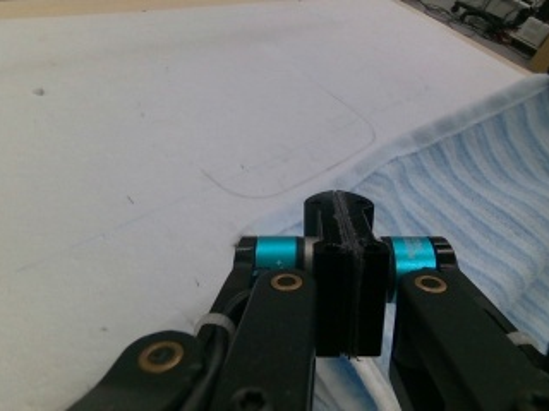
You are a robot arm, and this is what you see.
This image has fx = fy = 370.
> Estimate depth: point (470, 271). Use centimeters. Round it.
approx. 20 centimetres
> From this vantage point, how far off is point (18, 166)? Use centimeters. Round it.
approx. 19 centimetres
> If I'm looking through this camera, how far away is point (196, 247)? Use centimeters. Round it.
approx. 18 centimetres
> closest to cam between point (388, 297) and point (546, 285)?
point (388, 297)
